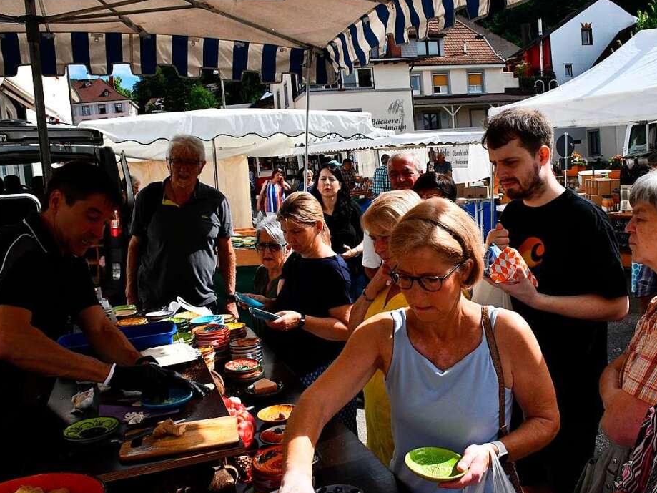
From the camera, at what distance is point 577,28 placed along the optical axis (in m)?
46.5

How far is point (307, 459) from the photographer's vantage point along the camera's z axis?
1.54 meters

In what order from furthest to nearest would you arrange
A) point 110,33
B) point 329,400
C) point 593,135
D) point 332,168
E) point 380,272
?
point 593,135
point 332,168
point 110,33
point 380,272
point 329,400

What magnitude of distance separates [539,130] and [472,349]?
1.13 m

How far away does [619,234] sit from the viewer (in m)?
8.27

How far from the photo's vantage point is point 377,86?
36.4 metres

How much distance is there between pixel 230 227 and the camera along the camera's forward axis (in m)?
4.65

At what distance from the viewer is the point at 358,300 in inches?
109

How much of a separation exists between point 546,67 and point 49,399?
2011 inches

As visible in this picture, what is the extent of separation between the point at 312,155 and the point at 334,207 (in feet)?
91.6

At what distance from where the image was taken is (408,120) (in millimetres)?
36874

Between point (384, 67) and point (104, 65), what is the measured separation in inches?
1318

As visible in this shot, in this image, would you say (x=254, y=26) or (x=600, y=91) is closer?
(x=254, y=26)

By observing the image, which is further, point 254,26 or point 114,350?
point 254,26

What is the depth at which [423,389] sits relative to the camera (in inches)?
70.8

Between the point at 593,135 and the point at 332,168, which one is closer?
the point at 332,168

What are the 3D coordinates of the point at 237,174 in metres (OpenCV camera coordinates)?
(-2.14, -1.70, 13.48)

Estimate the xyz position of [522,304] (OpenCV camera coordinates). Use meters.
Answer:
(0.87, 0.26, 2.58)

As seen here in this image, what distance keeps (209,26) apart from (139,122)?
3188 mm

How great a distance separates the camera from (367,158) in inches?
1201

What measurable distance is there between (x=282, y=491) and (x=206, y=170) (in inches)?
519

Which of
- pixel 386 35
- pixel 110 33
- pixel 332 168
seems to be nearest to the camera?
pixel 386 35

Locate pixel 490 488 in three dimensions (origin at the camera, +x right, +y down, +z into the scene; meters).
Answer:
(0.45, 0.67, 1.58)
